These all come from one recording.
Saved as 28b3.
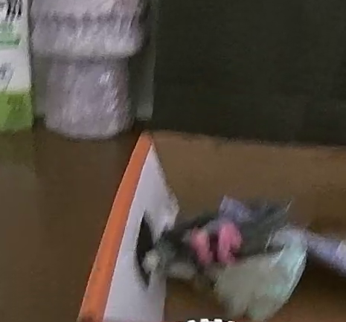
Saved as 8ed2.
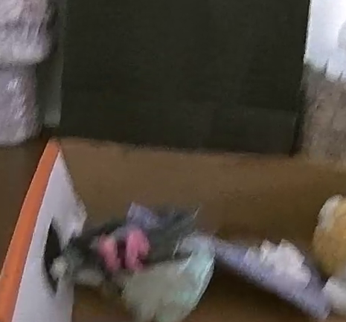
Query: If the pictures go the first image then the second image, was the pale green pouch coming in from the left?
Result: No
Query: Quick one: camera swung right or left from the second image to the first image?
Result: Left
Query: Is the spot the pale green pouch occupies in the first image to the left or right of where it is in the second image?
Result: Right
